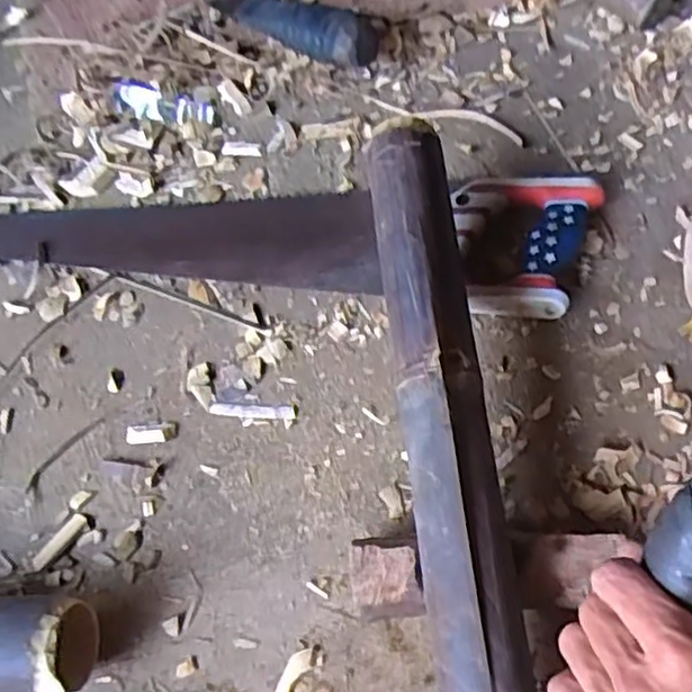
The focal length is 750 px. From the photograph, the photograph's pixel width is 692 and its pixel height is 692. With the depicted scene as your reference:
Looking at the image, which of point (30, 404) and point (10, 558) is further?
point (30, 404)

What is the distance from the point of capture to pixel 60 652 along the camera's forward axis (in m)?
0.43

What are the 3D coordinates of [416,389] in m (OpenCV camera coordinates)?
(0.042, 0.026, 0.436)

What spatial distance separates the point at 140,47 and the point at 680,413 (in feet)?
1.72

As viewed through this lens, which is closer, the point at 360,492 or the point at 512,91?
the point at 360,492

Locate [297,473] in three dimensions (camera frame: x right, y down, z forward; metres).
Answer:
(-0.031, 0.087, 0.511)

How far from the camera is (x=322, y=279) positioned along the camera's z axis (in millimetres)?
564

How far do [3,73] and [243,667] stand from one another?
56.3 cm

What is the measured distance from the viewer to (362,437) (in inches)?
20.35

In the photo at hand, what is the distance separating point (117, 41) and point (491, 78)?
1.055 ft

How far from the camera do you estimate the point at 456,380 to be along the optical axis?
42.9 centimetres

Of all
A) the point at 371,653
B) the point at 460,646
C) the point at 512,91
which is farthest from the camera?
the point at 512,91

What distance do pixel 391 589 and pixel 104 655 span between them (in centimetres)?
18.6

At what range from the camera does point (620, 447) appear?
1.591ft

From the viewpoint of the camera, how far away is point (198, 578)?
488 mm

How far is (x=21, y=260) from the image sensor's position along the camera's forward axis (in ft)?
2.00

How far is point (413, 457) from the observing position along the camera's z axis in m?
0.43

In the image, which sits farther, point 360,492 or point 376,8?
point 376,8

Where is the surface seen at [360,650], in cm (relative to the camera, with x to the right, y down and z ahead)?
(0.9, 18.7, 45.1)

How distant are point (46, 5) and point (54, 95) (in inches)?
5.32

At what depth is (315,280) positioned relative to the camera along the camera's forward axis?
0.56 m

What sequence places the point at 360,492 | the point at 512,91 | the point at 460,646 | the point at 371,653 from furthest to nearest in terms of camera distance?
the point at 512,91 > the point at 360,492 > the point at 371,653 > the point at 460,646
